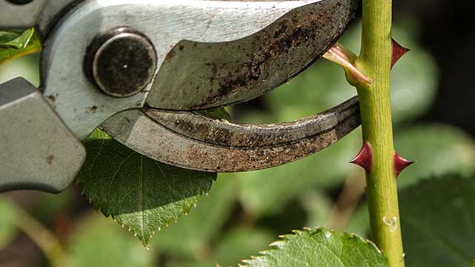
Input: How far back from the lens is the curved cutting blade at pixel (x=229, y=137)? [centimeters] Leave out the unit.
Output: 26.2
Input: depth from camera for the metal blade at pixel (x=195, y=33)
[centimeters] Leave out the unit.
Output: 25.2
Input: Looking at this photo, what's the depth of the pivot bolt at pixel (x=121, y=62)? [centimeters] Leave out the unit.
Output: 24.9
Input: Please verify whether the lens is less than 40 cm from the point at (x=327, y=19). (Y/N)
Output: Y
